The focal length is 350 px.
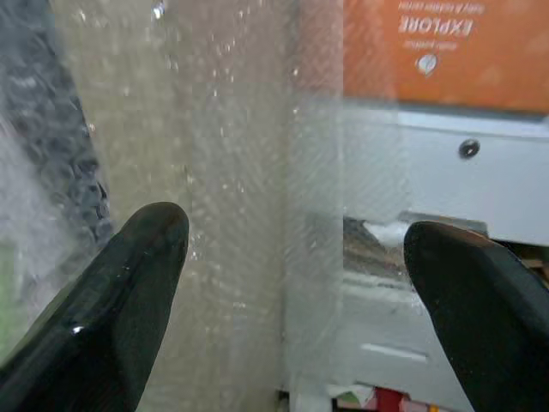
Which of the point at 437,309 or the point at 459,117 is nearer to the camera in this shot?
the point at 437,309

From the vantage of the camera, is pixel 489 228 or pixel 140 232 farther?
pixel 489 228

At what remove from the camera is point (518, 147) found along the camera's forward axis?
0.379m

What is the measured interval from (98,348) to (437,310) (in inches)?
2.97

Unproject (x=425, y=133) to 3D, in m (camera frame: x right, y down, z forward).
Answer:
(0.163, -0.080, 0.379)

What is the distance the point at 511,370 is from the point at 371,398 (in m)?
0.819

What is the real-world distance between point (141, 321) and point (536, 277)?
0.250ft

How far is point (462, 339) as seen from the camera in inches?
2.99

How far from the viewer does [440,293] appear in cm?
8.5

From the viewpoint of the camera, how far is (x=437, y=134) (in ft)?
1.246

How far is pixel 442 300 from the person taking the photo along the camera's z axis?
0.276ft

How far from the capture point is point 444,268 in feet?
0.272

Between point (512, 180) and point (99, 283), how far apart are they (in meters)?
0.460

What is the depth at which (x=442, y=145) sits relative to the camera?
0.386 metres

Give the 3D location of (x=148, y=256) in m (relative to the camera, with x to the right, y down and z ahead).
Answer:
(-0.025, 0.010, 0.071)

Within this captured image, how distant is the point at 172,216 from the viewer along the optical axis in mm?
88

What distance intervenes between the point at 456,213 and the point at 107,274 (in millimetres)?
450

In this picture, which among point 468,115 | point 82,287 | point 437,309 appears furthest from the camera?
point 468,115

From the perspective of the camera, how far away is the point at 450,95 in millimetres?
353

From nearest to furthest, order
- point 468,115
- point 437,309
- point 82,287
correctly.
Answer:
point 82,287 → point 437,309 → point 468,115

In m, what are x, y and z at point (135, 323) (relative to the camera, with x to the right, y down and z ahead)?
(-0.026, 0.022, 0.066)

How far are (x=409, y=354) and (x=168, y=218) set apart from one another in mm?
636

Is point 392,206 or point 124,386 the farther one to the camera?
point 392,206
